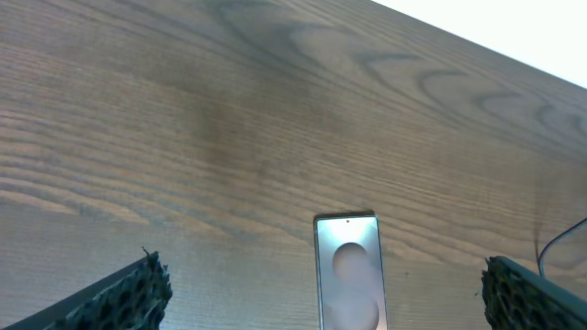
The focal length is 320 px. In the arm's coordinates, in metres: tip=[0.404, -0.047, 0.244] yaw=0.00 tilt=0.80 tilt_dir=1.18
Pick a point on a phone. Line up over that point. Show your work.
Phone: at (352, 305)
Where the gripper would land: (225, 257)
Gap right in the picture ~ 0.136 m
Gap up in the picture ~ -0.049 m
Picture right, in the arm's axes = (cos(yaw), sin(yaw)) = (cos(0.00), sin(0.00)) = (1.000, 0.000)
Picture up, in the arm's axes = (-sin(yaw), cos(yaw)) = (0.000, 1.000)
Move = gap right * picture right + gap up * picture up = 0.136 * (1.000, 0.000) + (-0.049) * (0.000, 1.000) = (0.136, -0.049) m
Target = tip + move = (0.404, -0.047) + (0.136, -0.049) = (0.540, -0.096) m
Length of the move = sqrt(0.136**2 + (-0.049)**2) = 0.145 m
Lined up before moving (within 0.02 m)? 0.145 >= 0.02, so no
